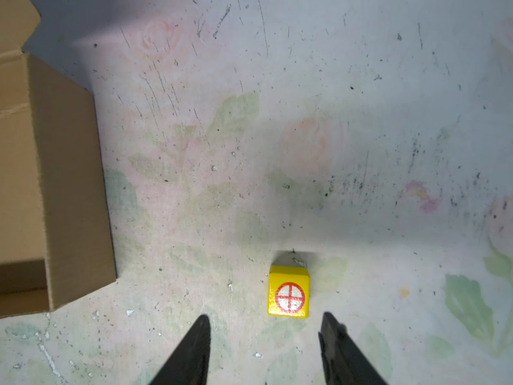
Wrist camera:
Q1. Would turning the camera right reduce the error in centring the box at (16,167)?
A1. no

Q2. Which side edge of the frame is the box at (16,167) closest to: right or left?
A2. left

